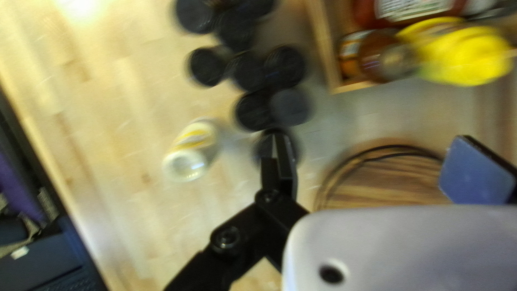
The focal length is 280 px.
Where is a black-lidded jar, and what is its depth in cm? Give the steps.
Position in the image: (284, 63)
Endpoints: (280, 46), (290, 87)
Apparent span = sqrt((290 - 280)^2 + (87 - 46)^2) = 42 px
Physical span ≈ 4.5 cm
Depth = focal length * physical span / apparent span = 280 * 4.5 / 42 = 30.0 cm
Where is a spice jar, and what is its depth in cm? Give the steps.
Position in the image: (377, 58)
Endpoints: (375, 30), (380, 82)
Apparent span = sqrt((380 - 375)^2 + (82 - 30)^2) = 52 px
Physical span ≈ 5.5 cm
Depth = focal length * physical span / apparent span = 280 * 5.5 / 52 = 29.6 cm
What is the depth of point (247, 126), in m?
0.33
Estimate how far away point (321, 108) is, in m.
0.43
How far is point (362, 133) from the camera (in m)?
0.44
